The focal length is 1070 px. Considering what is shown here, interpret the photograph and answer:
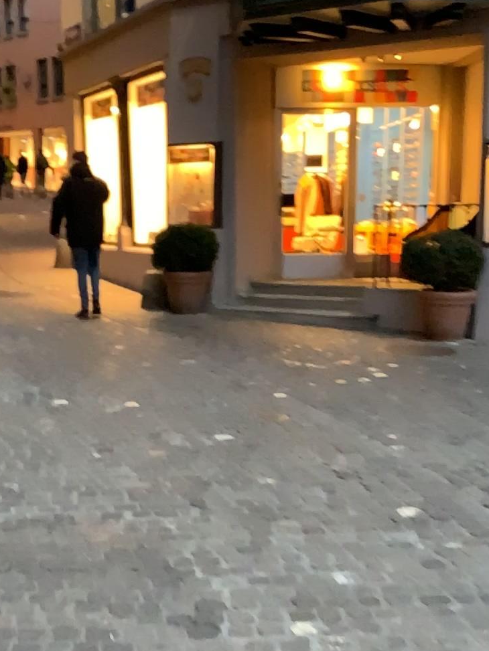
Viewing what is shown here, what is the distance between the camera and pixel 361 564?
3862 mm

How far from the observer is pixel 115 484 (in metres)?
4.84

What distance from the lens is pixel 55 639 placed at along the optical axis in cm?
309

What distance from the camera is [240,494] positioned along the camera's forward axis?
4751mm
